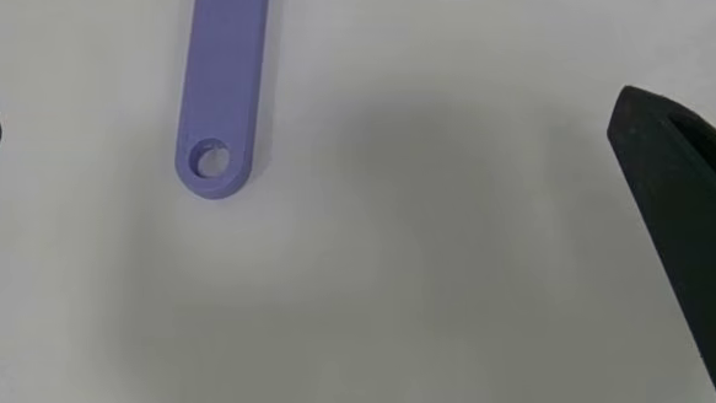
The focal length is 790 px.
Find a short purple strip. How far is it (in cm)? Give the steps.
Position in the image: (225, 42)
Endpoints: (189, 35), (266, 44)
Span in pixels = √((266 - 189)² + (44 - 35)²) = 78 px
Real span ≈ 2.0 cm
Depth = focal length · real span / span in pixels = 790 · 2.0 / 78 = 20.3 cm
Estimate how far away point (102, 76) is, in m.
0.21
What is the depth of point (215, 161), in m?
0.20
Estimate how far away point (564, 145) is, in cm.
17.6
